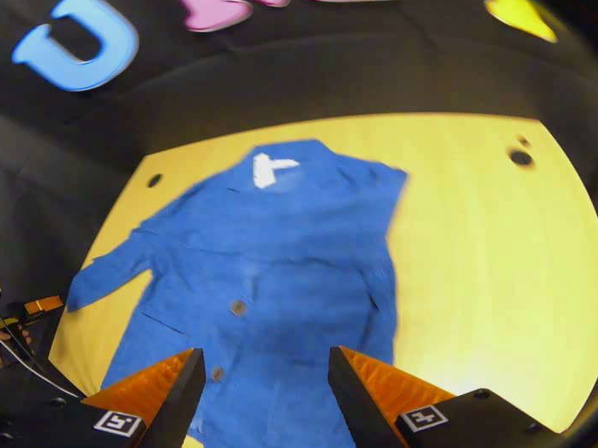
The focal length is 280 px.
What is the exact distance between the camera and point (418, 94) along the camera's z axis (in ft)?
1.473

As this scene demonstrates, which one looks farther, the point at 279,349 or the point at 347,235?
the point at 347,235

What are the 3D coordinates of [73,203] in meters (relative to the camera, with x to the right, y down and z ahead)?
(-0.770, -0.100, 0.704)

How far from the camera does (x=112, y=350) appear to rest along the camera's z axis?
1.261ft

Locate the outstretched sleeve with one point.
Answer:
[105,272]

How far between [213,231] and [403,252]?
0.317 meters

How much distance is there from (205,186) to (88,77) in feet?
1.405

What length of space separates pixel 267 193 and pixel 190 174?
266mm

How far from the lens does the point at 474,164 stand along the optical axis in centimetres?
39.5

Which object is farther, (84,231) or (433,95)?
(84,231)

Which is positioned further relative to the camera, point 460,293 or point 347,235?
point 347,235

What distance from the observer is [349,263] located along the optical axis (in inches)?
13.89

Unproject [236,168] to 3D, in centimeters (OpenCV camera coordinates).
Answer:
(-12.9, -13.5, 55.5)

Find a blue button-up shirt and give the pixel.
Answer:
(271, 286)

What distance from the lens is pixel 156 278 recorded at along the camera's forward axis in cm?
44.9

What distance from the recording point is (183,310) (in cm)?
38.1

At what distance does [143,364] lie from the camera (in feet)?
1.111

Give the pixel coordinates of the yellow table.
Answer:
(492, 269)

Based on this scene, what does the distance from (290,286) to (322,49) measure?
442 millimetres

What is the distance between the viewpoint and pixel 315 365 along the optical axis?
0.914 ft
